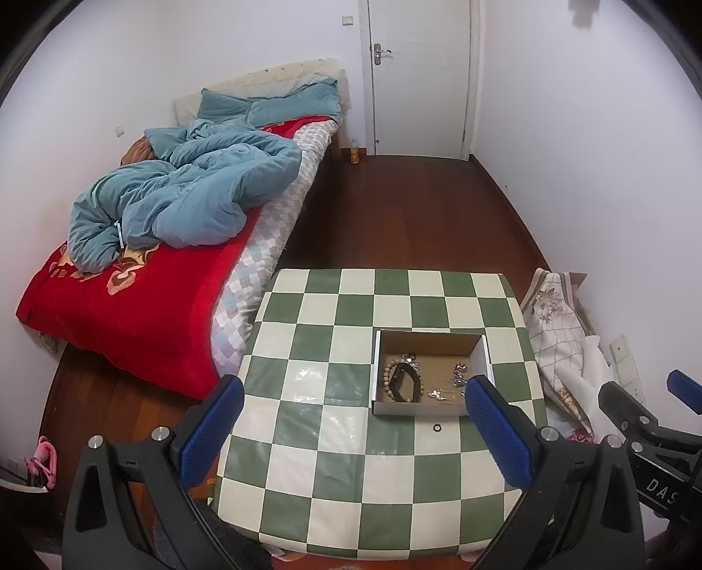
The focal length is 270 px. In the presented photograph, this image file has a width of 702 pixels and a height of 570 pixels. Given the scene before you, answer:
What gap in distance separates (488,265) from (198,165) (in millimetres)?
1405

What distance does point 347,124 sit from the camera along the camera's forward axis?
76.54 inches

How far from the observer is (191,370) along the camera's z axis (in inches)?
21.57

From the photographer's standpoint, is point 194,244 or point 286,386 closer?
point 286,386

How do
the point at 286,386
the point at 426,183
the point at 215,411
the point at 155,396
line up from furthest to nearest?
the point at 426,183 > the point at 155,396 > the point at 286,386 > the point at 215,411

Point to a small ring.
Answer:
(437, 428)

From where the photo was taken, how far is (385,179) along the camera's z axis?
6.047 feet

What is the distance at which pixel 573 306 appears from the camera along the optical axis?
2.503 feet

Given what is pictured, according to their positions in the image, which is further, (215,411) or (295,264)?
(295,264)

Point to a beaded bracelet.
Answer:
(402, 381)

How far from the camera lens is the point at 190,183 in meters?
0.667

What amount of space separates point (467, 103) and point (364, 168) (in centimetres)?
108.2

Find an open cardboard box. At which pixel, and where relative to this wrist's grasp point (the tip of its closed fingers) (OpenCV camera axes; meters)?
(432, 346), offset (0.137, 0.048, 0.314)

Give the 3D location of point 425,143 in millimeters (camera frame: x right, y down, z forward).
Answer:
(638, -1362, 2025)

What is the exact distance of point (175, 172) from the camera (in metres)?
0.754

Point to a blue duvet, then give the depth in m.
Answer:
(175,205), 0.582 m

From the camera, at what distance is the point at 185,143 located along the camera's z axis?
3.223ft

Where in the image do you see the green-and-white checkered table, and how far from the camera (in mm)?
[351,478], 341 mm

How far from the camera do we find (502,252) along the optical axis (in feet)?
4.231

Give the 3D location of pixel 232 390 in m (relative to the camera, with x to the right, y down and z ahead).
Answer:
(-0.050, 0.038, 0.099)

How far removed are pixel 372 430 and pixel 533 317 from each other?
687 mm

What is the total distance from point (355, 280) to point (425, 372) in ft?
0.843
